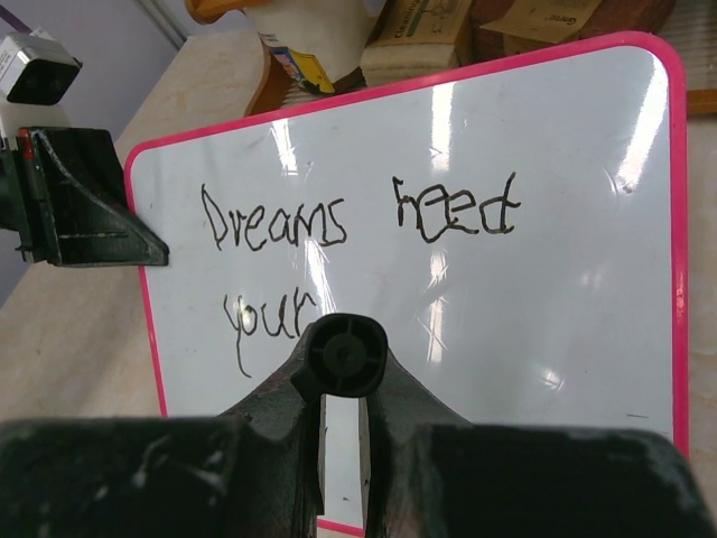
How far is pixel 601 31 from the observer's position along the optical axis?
0.344m

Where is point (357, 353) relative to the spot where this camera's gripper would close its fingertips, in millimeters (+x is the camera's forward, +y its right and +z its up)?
(-65, 4, 5)

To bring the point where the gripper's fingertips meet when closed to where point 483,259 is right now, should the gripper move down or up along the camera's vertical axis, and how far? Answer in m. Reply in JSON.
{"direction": "up", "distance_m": 0.027}

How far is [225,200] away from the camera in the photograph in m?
0.295

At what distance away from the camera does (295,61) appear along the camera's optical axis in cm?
49.4

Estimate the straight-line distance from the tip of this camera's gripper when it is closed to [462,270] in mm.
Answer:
106

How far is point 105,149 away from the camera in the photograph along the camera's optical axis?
13.60 inches

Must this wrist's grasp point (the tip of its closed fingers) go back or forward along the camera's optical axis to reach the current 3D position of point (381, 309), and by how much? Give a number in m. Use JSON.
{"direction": "forward", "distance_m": 0.108}

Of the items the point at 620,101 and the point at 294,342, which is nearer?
the point at 620,101

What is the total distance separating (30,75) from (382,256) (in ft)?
0.898

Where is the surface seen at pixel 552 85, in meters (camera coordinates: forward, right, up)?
(0.205, 0.091, 0.088)

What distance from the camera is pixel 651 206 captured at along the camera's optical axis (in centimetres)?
19.5

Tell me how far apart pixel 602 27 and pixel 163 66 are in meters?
0.769

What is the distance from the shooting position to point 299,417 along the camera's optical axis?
0.076 meters

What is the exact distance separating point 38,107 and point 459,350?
34.4 cm

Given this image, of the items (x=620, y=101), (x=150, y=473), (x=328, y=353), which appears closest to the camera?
(x=150, y=473)

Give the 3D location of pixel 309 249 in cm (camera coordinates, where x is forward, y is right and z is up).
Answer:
(27.3, -3.0, 1.4)

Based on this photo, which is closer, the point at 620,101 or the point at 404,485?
the point at 404,485

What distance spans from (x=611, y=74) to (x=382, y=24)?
1.068 feet

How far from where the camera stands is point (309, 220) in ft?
0.886

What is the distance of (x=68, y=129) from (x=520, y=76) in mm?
307

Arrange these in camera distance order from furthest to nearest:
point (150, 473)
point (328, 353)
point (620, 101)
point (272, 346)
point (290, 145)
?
point (272, 346) → point (290, 145) → point (620, 101) → point (328, 353) → point (150, 473)

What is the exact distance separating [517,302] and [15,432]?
22.0 centimetres

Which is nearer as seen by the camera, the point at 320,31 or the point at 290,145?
the point at 290,145

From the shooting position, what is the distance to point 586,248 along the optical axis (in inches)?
8.20

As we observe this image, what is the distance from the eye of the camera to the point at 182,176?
30.9 cm

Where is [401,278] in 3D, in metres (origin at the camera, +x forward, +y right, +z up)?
(0.250, 0.024, -0.003)
